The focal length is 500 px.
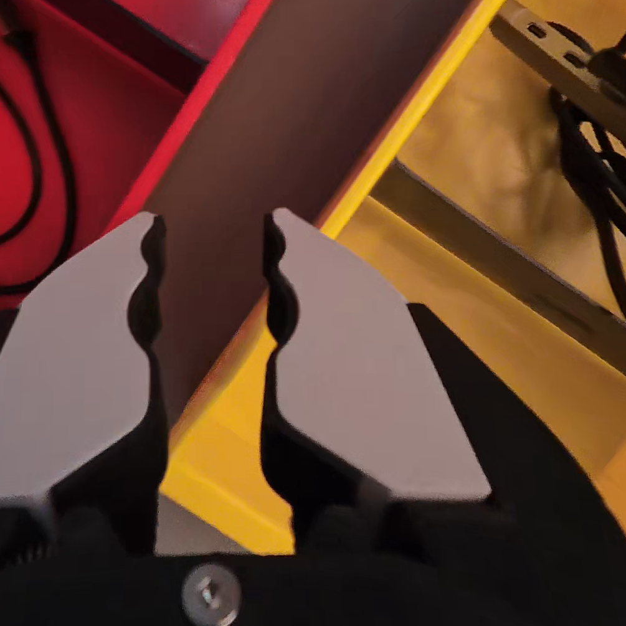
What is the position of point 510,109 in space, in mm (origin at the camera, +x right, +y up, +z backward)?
(89, 97, -244)

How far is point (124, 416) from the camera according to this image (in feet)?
0.24

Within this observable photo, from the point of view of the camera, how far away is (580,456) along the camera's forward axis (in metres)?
0.28

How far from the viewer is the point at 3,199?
0.692ft

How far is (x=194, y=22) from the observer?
0.688 feet

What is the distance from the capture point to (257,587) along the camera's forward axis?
2.17 inches

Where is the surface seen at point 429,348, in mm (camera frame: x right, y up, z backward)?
(19, -5, -93)

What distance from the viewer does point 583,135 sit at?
229 mm

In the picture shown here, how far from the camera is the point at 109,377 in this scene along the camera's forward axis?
7.7 cm

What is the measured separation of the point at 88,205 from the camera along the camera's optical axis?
0.717 feet

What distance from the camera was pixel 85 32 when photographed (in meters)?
0.20
